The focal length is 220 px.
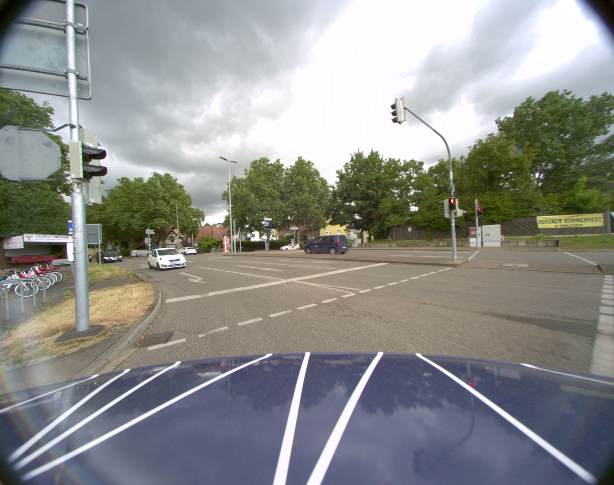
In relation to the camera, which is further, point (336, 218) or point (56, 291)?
point (336, 218)

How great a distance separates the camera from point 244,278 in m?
10.5

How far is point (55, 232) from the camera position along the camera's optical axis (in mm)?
20089

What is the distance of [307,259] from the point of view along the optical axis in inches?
676

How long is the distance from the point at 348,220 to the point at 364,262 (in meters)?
17.5

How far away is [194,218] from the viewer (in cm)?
5779

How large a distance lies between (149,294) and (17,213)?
81.7 feet

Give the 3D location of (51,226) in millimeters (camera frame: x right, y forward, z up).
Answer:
(-23313, 19575, 1617)

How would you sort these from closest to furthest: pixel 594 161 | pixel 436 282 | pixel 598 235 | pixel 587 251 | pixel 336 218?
pixel 436 282 → pixel 587 251 → pixel 598 235 → pixel 594 161 → pixel 336 218

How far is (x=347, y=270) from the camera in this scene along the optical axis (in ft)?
36.7

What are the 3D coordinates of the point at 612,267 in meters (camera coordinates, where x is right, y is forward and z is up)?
(12.43, 8.80, -0.91)

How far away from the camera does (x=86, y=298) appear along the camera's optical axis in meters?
7.70

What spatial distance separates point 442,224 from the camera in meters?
20.5

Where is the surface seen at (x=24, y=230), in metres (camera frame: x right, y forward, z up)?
(-25.56, 19.46, 1.28)

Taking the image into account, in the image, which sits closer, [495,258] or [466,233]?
[495,258]

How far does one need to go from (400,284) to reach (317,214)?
3981cm

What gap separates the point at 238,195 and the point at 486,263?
37.6m

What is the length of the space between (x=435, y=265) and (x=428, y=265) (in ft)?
1.04

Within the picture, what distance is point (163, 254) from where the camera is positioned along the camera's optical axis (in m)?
16.5

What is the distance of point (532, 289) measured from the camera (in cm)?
627

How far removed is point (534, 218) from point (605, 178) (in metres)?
9.56

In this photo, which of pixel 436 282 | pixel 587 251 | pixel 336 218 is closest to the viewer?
pixel 436 282

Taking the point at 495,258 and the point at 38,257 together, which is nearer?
the point at 495,258
